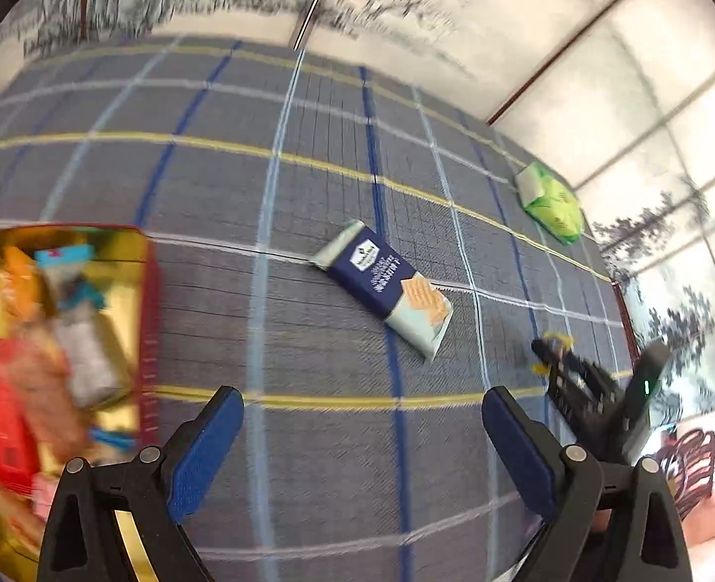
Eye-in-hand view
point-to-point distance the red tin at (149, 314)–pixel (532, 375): 361 millimeters
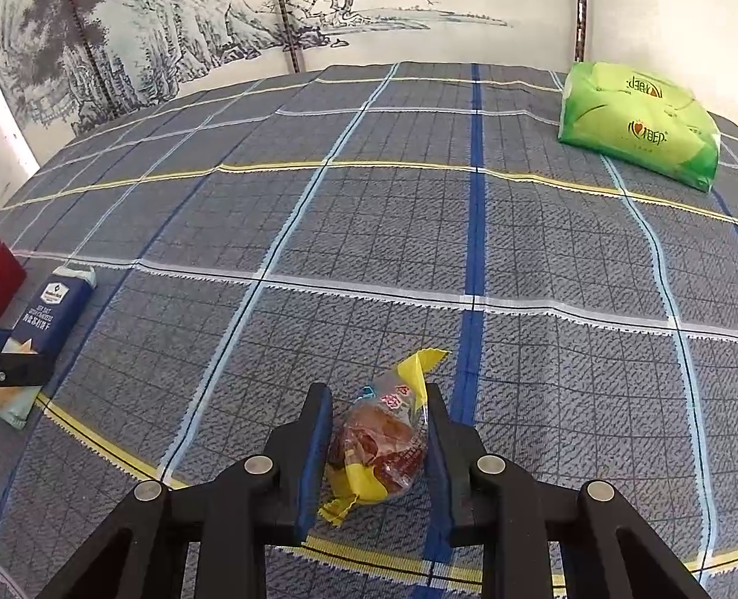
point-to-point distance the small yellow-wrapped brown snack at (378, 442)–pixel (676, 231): 217 millimeters
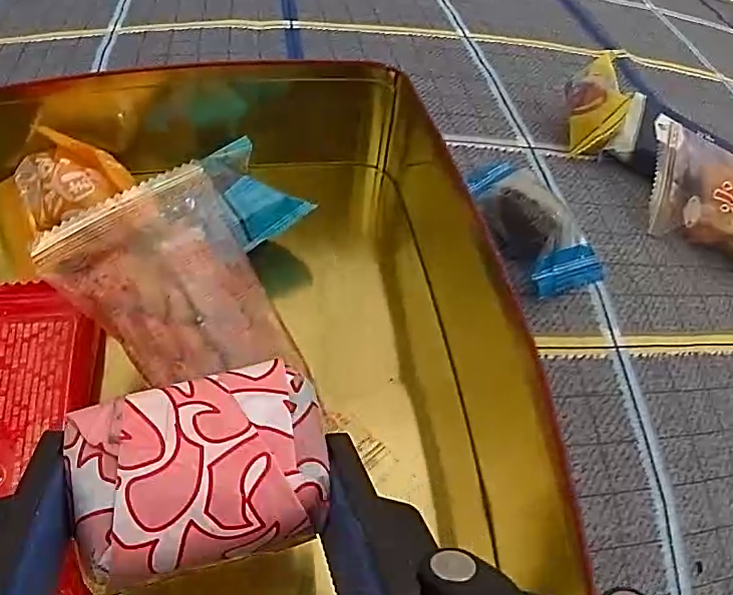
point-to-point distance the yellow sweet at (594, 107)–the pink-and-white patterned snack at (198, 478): 245 millimeters
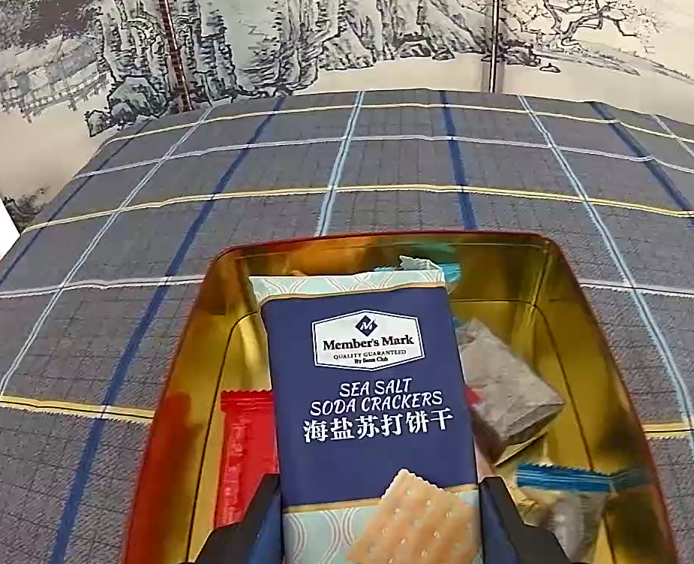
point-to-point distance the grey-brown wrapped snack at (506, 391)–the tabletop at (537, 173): 267 millimeters
